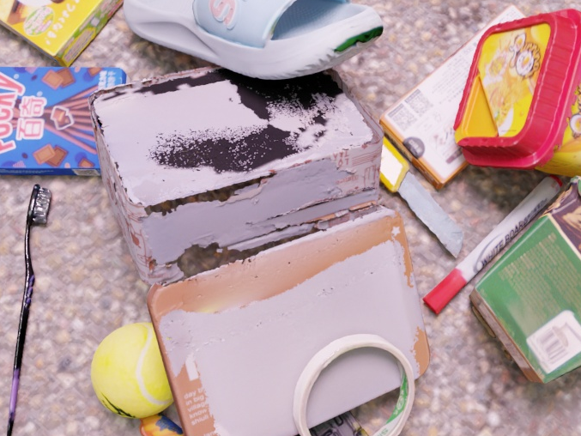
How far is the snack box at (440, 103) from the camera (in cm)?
64.3
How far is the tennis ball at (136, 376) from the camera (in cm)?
55.8
